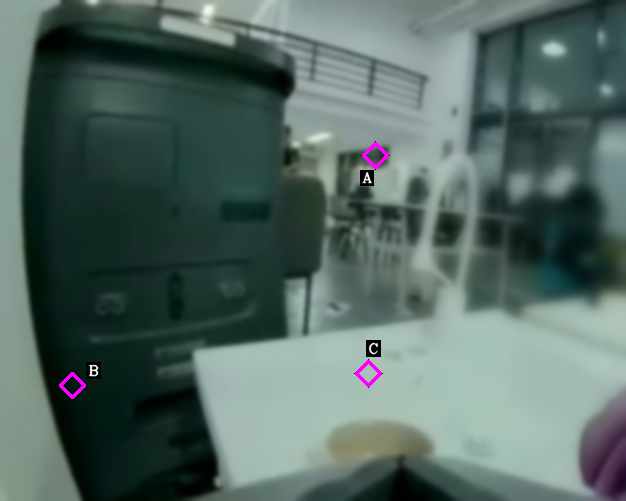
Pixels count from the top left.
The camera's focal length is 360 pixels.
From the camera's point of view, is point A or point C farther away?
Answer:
Point A
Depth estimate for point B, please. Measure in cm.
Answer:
Around 54.3 cm
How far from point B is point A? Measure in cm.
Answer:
Around 578.8 cm
